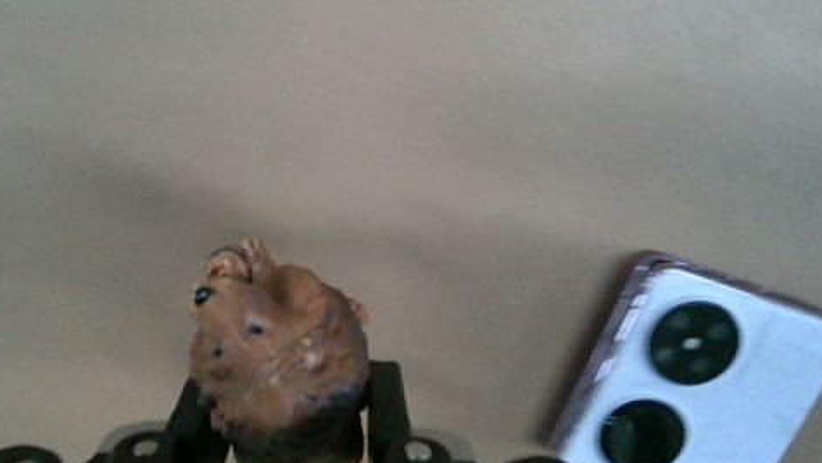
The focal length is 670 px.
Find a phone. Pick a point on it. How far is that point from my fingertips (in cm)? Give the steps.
Where the fingertips would meet: at (298, 426), depth ≈ 16.4 cm
Phone: at (708, 368), depth ≈ 22.0 cm
Ahead = object depth − fingertip depth = 22.0 − 16.4 = 5.6 cm
Right of the fingertips ≈ 13.3 cm
Down from the fingertips ≈ 0.3 cm
Distance = √(ahead² + right² + down²) = √(5.6² + 13.3² + 0.3²) = 14.4 cm
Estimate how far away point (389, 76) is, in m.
0.220
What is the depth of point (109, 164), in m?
0.232
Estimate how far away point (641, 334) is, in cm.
21.9
